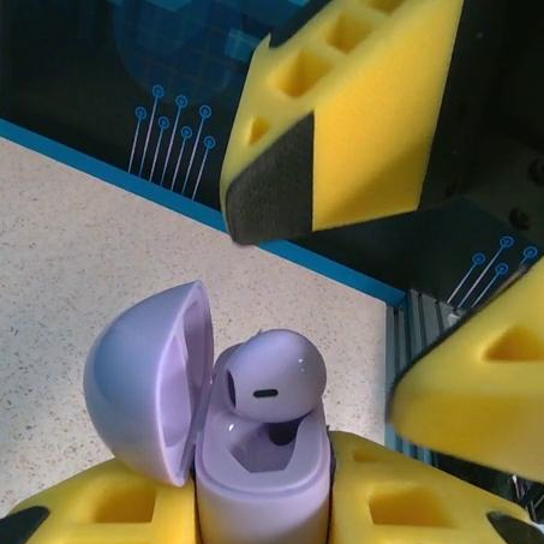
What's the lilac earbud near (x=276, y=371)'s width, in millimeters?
16 mm

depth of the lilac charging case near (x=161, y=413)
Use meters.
0.061 m

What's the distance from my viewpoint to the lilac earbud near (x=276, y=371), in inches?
2.9 in

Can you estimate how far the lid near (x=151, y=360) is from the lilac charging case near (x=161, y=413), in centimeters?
0.7 cm

